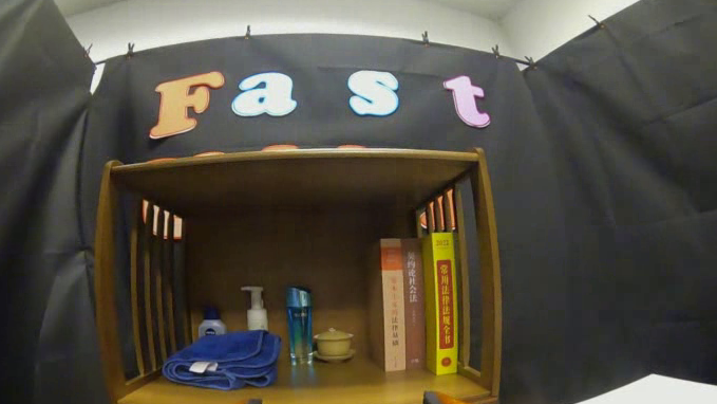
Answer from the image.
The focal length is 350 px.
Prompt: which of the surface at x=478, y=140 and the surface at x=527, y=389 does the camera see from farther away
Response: surface at x=478, y=140

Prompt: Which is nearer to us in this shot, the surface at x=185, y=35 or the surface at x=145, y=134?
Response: surface at x=145, y=134

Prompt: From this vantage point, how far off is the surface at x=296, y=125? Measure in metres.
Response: 1.23

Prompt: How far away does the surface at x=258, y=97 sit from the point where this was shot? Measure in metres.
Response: 1.25

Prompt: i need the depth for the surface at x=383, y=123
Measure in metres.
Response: 1.28

